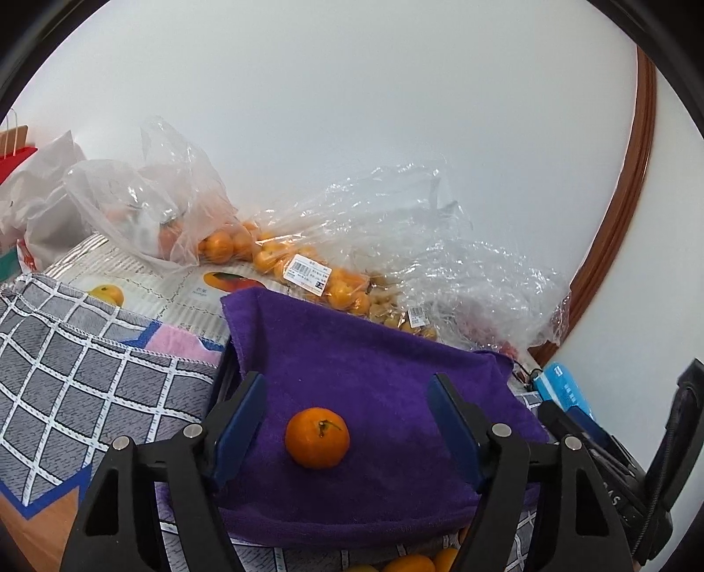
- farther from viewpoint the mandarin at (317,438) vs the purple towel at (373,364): purple towel
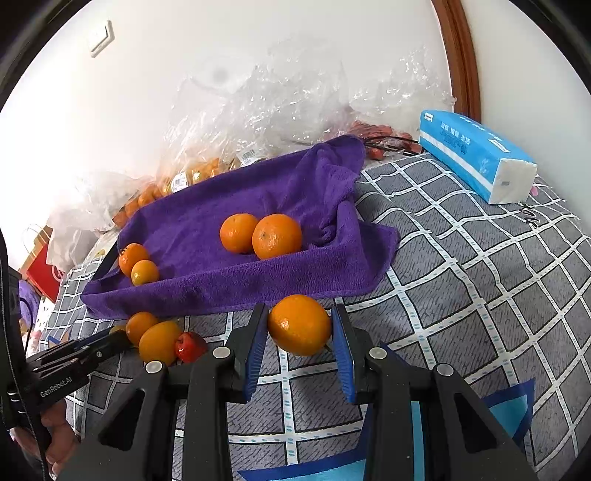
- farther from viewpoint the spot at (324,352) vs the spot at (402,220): spot at (402,220)
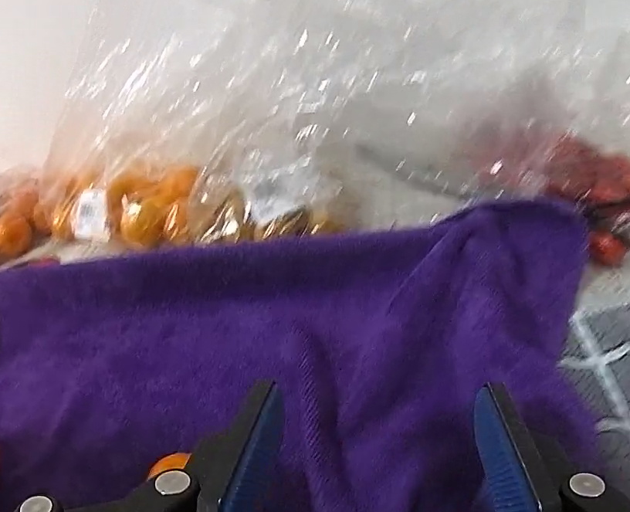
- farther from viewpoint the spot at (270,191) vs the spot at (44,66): spot at (44,66)
